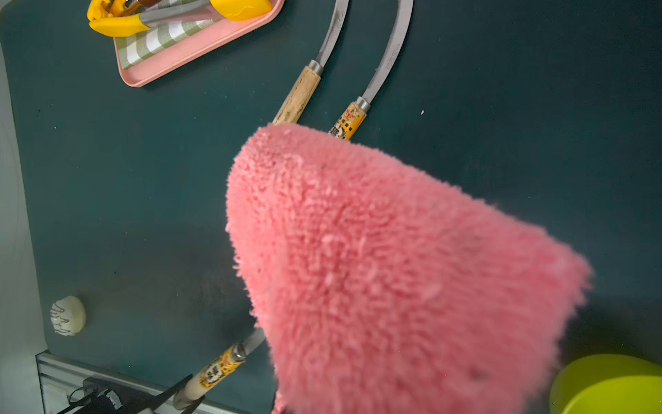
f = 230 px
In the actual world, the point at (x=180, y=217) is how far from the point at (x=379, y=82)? 34.7 cm
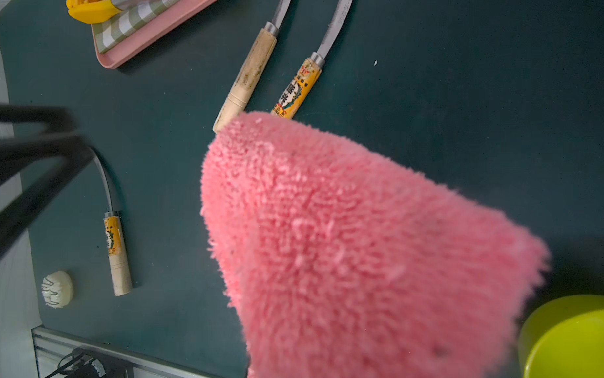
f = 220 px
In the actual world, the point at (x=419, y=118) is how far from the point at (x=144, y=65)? 42.2 cm
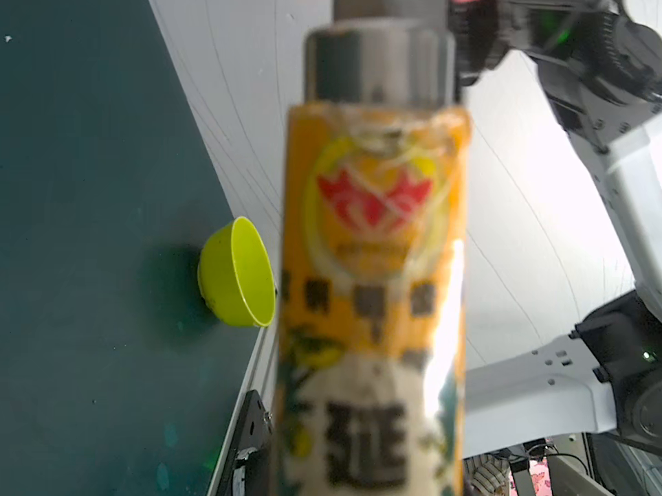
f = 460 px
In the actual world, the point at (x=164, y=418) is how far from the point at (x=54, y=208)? 16.8 cm
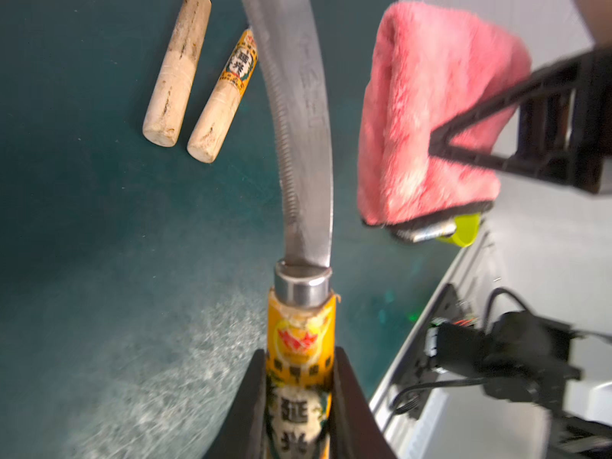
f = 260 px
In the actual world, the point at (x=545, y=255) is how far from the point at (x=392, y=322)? 38.9 cm
